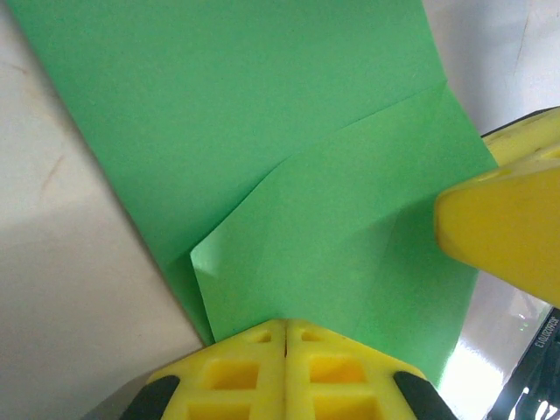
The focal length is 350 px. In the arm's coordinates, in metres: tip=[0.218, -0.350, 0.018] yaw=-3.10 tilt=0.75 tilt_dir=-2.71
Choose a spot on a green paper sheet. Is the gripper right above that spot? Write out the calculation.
Green paper sheet: at (329, 245)
Going straight down, the gripper lands at: (284, 336)
Gap right in the image ≈ 0.016 m
Gap up in the image ≈ 0.023 m
Image right, in the arm's axes = (cos(yaw), sin(yaw)) = (cos(-3.10), sin(-3.10)) = (-0.999, -0.042)
Image up, in the arm's axes = (-sin(yaw), cos(yaw)) = (0.042, -0.999)
Move = gap right × image right + gap up × image up = 0.016 × (-0.999, -0.042) + 0.023 × (0.042, -0.999) = (-0.015, -0.024) m
New position = tip + move = (0.218, -0.350) + (-0.015, -0.024) = (0.203, -0.374) m
Distance to move = √((-0.015)² + (-0.024)²) = 0.028 m
Lined up (within 0.02 m)? 0.028 ≥ 0.02, so no
